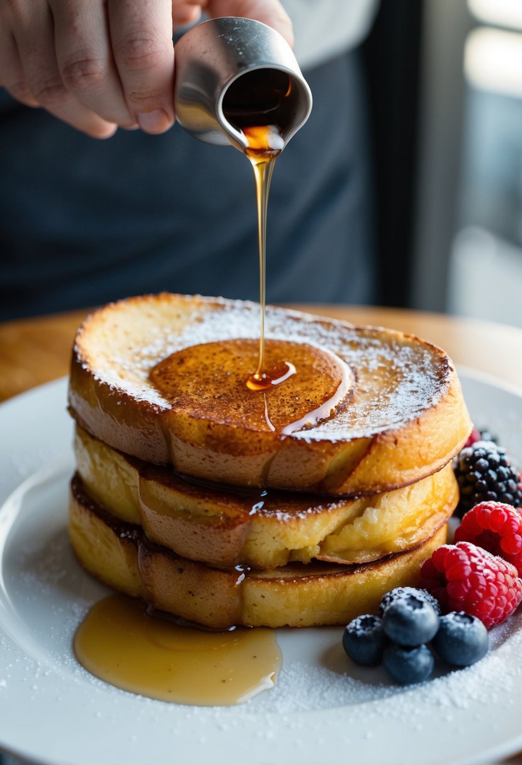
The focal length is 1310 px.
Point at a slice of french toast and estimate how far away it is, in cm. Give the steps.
Location: (283, 424)
Edges: (72, 367), (470, 428)
Span in the image = √((470 − 72)² + (428 − 367)²) = 403 px
Real span ≈ 11.9 cm
Distance = focal length × real span / span in the image = 1310 × 11.9 / 403 = 38.7 cm
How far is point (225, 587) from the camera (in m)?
0.369
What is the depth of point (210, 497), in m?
0.364
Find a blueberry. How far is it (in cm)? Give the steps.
Location: (407, 592)
Edges: (381, 598), (436, 597)
Span in the image = √((436 − 381)² + (598 − 597)²) = 55 px
Real span ≈ 1.5 cm
Distance = focal length × real span / span in the image = 1310 × 1.5 / 55 = 35.7 cm
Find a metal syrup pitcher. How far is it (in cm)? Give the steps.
Location: (238, 82)
Edges: (175, 59), (310, 108)
Span in the image = √((310 − 175)² + (108 − 59)²) = 144 px
Real span ≈ 4.0 cm
Distance = focal length × real span / span in the image = 1310 × 4.0 / 144 = 36.4 cm
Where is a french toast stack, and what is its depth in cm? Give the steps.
Location: (259, 459)
Edges: (75, 438), (454, 484)
Span in the image = √((454 − 75)² + (484 − 438)²) = 382 px
Real span ≈ 11.0 cm
Distance = focal length × real span / span in the image = 1310 × 11.0 / 382 = 37.7 cm
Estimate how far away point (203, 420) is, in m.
0.364
